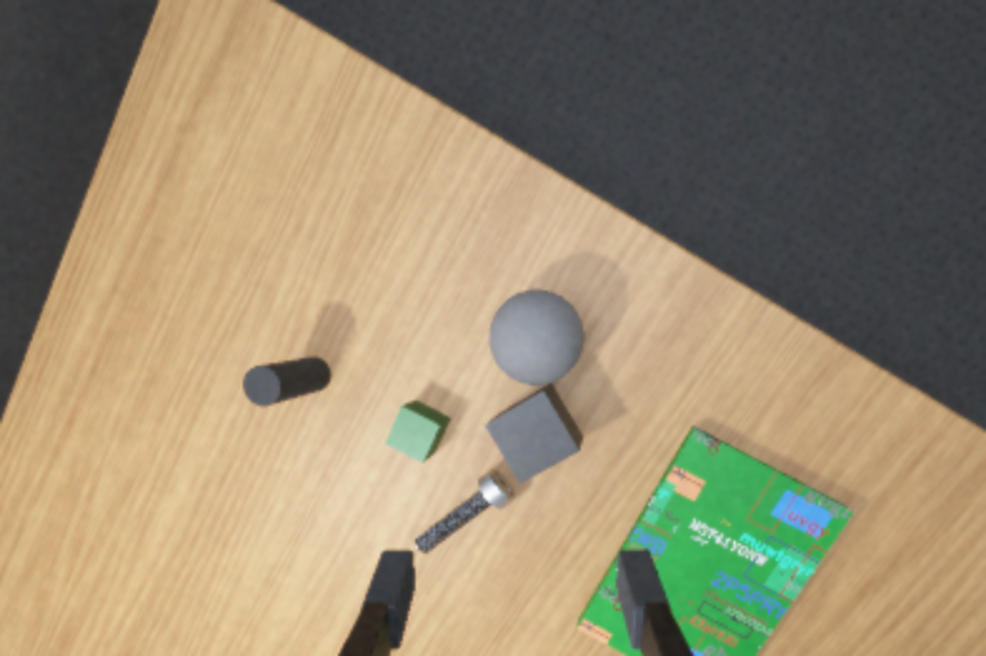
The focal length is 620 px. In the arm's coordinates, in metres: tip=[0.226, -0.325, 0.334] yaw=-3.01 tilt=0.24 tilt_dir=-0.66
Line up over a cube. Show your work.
Cube: at (536, 434)
Going straight down, the gripper lands at: (584, 399)
Gap right in the picture ≈ -0.030 m
Gap up in the picture ≈ -0.018 m
Picture right, in the arm's axes = (cos(yaw), sin(yaw)) = (cos(-3.01), sin(-3.01)) = (-0.991, -0.131)
Picture up, in the arm's axes = (-sin(yaw), cos(yaw)) = (0.131, -0.991)
Move = gap right × picture right + gap up × picture up = -0.030 × (-0.991, -0.131) + (-0.018) × (0.131, -0.991) = (0.027, 0.022) m
New position = tip + move = (0.226, -0.325) + (0.027, 0.022) = (0.253, -0.303) m
Length of the move = √(0.027² + 0.022²) = 0.035 m
Already lined up (within 0.02 m)? 0.035 ≥ 0.02, so no
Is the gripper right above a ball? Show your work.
Ball: at (536, 336)
Going straight down, the gripper lands at: (584, 399)
Gap right in the picture ≈ -0.028 m
Gap up in the picture ≈ 0.050 m
Picture right, in the arm's axes = (cos(yaw), sin(yaw)) = (cos(-3.01), sin(-3.01)) = (-0.991, -0.131)
Picture up, in the arm's axes = (-sin(yaw), cos(yaw)) = (0.131, -0.991)
Move = gap right × picture right + gap up × picture up = -0.028 × (-0.991, -0.131) + 0.050 × (0.131, -0.991) = (0.034, -0.046) m
New position = tip + move = (0.226, -0.325) + (0.034, -0.046) = (0.260, -0.371) m
Length of the move = √(0.034² + (-0.046)²) = 0.057 m
Lined up (within 0.02 m)? 0.057 ≥ 0.02, so no
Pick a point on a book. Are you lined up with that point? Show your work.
Book: at (721, 554)
Going straight down, the gripper lands at: (584, 399)
Gap right in the picture ≈ 0.104 m
Gap up in the picture ≈ -0.111 m
Picture right, in the arm's axes = (cos(yaw), sin(yaw)) = (cos(-3.01), sin(-3.01)) = (-0.991, -0.131)
Picture up, in the arm's axes = (-sin(yaw), cos(yaw)) = (0.131, -0.991)
Move = gap right × picture right + gap up × picture up = 0.104 × (-0.991, -0.131) + (-0.111) × (0.131, -0.991) = (-0.118, 0.096) m
New position = tip + move = (0.226, -0.325) + (-0.118, 0.096) = (0.108, -0.229) m
Length of the move = √((-0.118)² + 0.096²) = 0.152 m
Lined up (within 0.02 m)? 0.152 ≥ 0.02, so no
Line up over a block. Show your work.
Block: at (419, 431)
Going straight down, the gripper lands at: (584, 399)
Gap right in the picture ≈ -0.120 m
Gap up in the picture ≈ -0.022 m
Picture right, in the arm's axes = (cos(yaw), sin(yaw)) = (cos(-3.01), sin(-3.01)) = (-0.991, -0.131)
Picture up, in the arm's axes = (-sin(yaw), cos(yaw)) = (0.131, -0.991)
Move = gap right × picture right + gap up × picture up = -0.120 × (-0.991, -0.131) + (-0.022) × (0.131, -0.991) = (0.116, 0.038) m
New position = tip + move = (0.226, -0.325) + (0.116, 0.038) = (0.342, -0.287) m
Length of the move = √(0.116² + 0.038²) = 0.122 m
Already lined up (within 0.02 m)? 0.122 ≥ 0.02, so no
